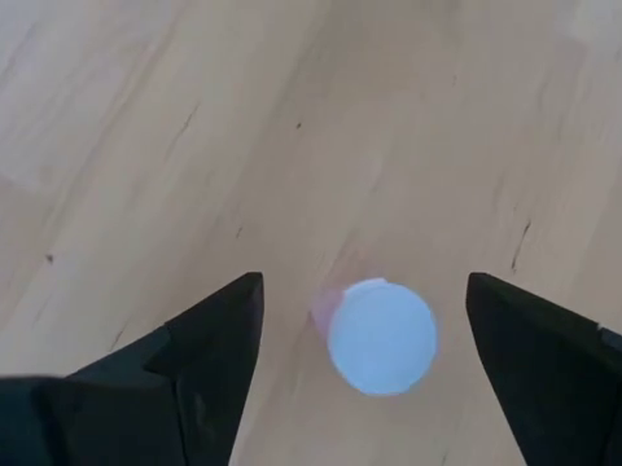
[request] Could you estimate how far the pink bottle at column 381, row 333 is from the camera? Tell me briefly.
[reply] About 10.0cm from the camera.
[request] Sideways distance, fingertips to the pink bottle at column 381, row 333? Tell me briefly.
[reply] About 0.2cm to the right, I think.
